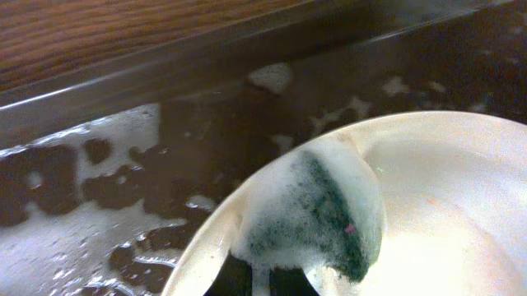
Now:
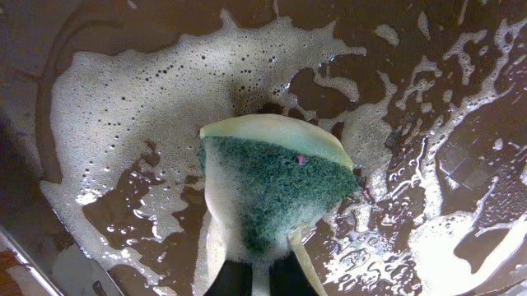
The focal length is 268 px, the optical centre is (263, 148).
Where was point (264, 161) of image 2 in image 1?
moved
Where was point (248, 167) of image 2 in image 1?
moved
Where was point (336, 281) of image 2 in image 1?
out of view
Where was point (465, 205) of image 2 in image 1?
out of view
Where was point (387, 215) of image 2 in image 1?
out of view
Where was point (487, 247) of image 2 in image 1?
out of view
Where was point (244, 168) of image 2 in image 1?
moved
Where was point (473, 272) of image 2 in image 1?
out of view
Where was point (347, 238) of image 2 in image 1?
out of view
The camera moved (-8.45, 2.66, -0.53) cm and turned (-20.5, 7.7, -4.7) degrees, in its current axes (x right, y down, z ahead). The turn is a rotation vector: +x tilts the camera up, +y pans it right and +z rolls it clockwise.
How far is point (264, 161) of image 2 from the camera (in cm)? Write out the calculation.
Match in image 1: it moved, so can't triangulate
Depth ≈ 7.9 cm
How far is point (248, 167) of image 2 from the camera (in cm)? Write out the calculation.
Match in image 1: it moved, so can't triangulate
Depth ≈ 8.0 cm
